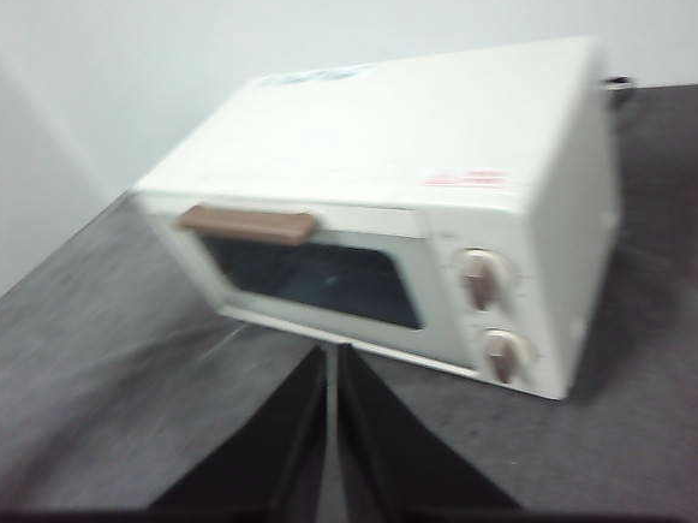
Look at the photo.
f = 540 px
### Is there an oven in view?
yep

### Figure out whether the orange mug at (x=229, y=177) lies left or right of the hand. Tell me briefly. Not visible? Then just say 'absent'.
absent

